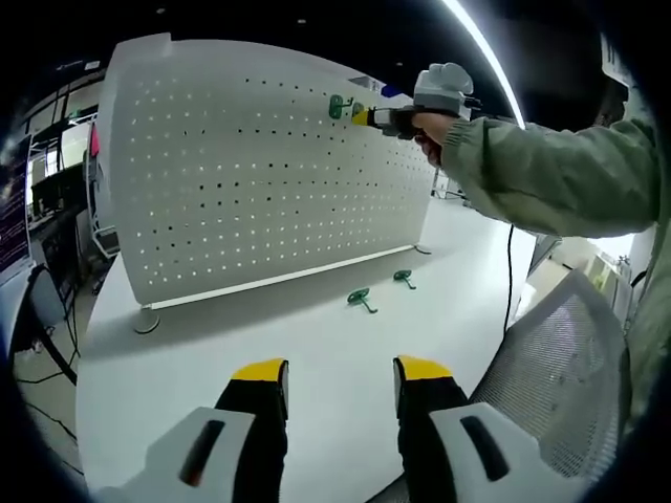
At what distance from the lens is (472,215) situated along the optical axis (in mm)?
1457

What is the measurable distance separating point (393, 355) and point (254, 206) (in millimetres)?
290

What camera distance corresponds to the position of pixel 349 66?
254.6 centimetres

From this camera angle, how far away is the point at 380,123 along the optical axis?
27.5 cm

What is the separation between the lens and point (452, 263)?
0.575 metres

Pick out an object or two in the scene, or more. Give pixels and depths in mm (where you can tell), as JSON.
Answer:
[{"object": "cable", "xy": [511, 262]}, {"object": "white table", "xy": [315, 356], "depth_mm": 255}, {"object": "mesh chair", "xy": [566, 367]}, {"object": "white pegboard", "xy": [262, 168], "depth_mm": 293}, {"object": "green hooks", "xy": [336, 106], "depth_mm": 313}]

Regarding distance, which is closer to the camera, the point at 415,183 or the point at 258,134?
the point at 258,134

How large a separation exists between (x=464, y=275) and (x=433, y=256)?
0.115 m

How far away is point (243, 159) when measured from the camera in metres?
0.270

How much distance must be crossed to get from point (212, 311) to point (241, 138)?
256 mm

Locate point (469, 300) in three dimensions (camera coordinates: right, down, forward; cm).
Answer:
(27.6, 9.4, 40.7)

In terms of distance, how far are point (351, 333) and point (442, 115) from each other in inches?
12.55

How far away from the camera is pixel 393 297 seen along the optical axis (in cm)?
39.8

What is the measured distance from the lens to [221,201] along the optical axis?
0.277 m

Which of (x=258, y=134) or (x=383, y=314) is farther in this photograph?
(x=383, y=314)

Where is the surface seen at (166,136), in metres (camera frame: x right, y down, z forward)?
(-0.219, -0.151, 0.186)

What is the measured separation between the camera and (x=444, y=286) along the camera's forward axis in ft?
1.477
